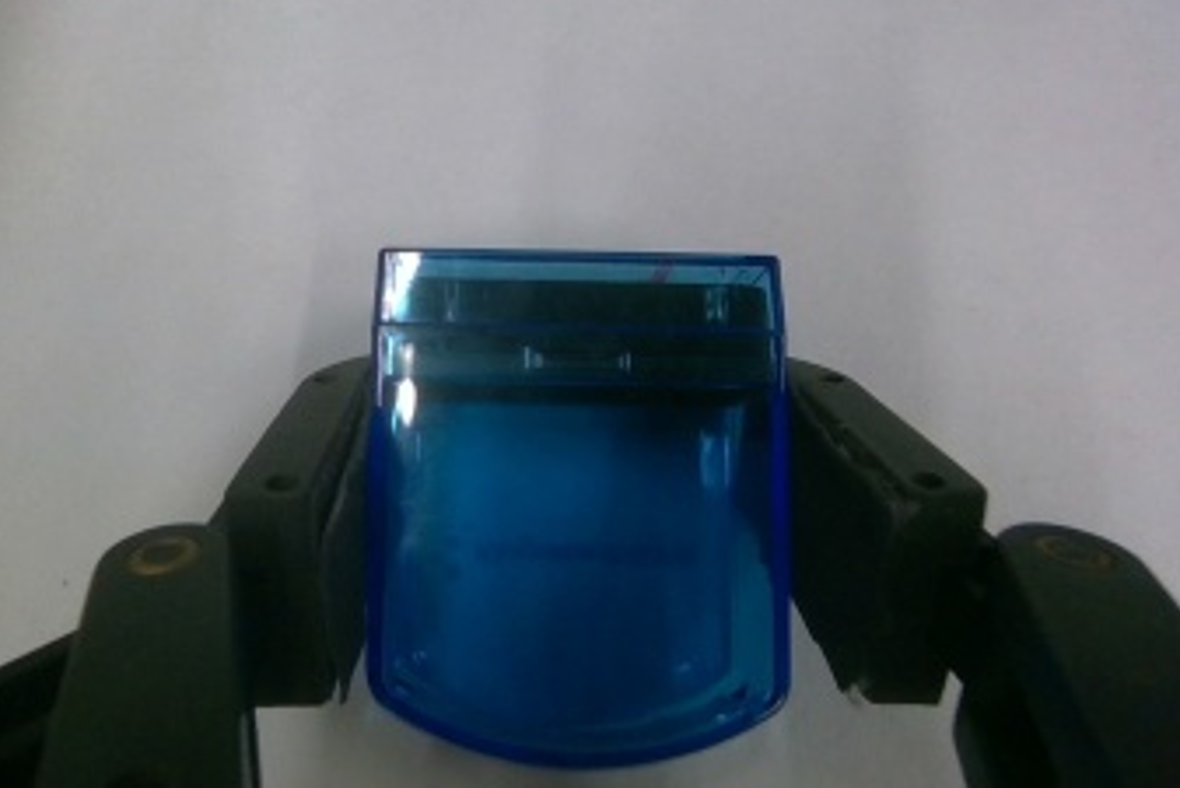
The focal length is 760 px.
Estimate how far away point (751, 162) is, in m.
0.122
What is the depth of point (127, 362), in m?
0.110
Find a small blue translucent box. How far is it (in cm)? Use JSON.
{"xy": [575, 439], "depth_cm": 7.9}
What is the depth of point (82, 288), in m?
0.113
